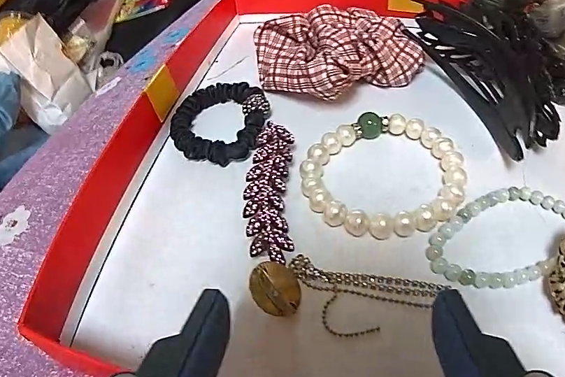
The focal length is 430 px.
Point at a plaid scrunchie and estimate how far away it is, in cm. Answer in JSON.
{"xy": [318, 52], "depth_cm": 20.7}
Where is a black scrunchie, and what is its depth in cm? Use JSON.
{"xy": [256, 105], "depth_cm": 20.6}
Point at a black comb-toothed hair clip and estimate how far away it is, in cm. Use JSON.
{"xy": [489, 52], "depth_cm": 20.7}
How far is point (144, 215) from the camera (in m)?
0.168
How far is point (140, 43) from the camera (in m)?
0.856
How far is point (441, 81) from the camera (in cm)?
23.7
